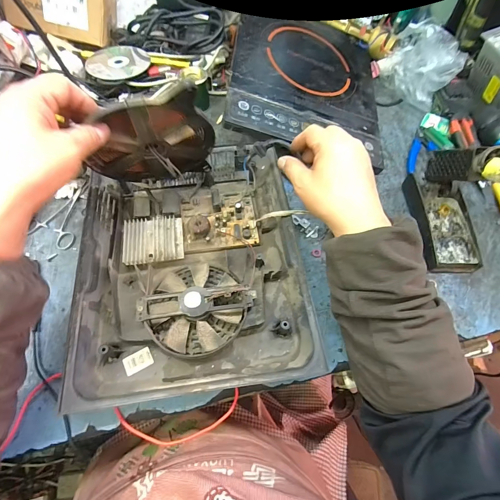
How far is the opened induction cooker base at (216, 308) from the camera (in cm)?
39.6
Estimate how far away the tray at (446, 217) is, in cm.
44.5
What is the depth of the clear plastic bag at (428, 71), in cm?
56.0
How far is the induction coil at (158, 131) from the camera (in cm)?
37.1
